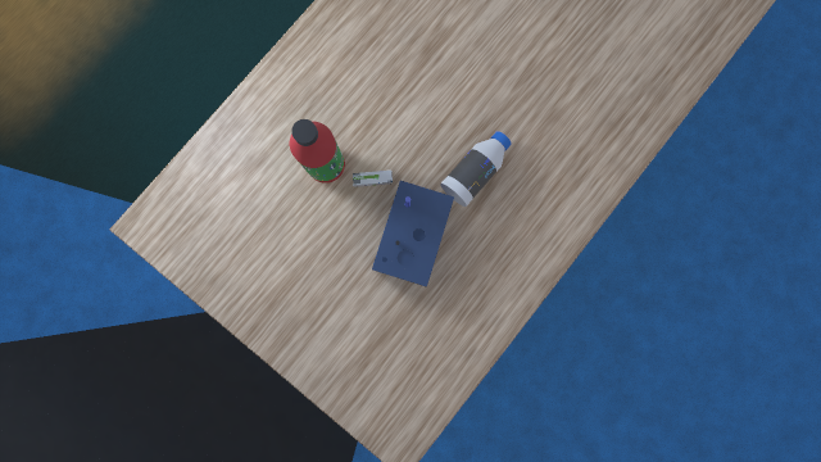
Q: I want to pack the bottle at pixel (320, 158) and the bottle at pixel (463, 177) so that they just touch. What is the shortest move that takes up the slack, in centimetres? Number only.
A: 15
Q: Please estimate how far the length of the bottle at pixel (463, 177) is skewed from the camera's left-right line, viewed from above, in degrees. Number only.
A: 49
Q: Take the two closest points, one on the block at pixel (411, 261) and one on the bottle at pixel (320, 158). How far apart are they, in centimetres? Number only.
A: 9
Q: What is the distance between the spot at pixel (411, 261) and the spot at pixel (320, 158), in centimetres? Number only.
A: 19
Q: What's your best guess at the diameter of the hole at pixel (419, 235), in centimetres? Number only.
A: 2
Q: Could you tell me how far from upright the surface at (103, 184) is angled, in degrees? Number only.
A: 0
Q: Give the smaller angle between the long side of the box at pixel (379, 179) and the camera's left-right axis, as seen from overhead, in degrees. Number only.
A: 6
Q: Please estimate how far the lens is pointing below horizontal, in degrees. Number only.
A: 84
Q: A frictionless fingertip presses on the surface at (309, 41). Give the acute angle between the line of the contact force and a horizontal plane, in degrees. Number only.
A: 90
